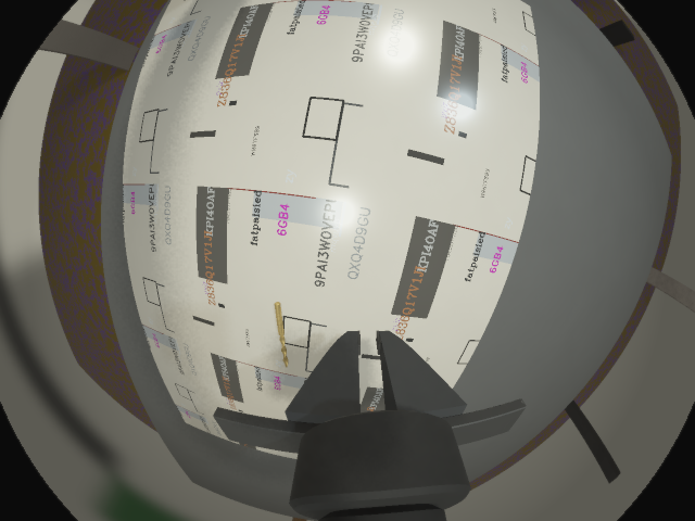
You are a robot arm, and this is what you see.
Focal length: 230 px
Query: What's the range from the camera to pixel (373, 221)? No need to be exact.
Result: 0.17 metres
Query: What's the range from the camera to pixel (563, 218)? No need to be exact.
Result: 0.15 metres
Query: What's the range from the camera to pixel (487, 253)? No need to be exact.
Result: 0.17 metres
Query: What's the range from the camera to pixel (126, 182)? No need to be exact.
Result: 0.16 metres
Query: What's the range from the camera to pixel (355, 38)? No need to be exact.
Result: 0.12 metres
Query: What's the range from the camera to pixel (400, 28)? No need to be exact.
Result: 0.11 metres
